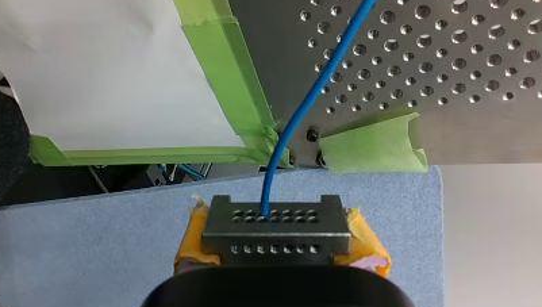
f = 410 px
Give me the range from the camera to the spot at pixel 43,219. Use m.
roughly 0.463 metres
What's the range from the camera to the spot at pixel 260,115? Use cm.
roughly 34.8 centimetres
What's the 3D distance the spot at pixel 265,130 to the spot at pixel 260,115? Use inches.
roughly 0.6 inches
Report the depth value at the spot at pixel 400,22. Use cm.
roughly 25.6 centimetres
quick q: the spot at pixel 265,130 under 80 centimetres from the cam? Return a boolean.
true
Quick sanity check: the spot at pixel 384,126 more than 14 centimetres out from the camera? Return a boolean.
true
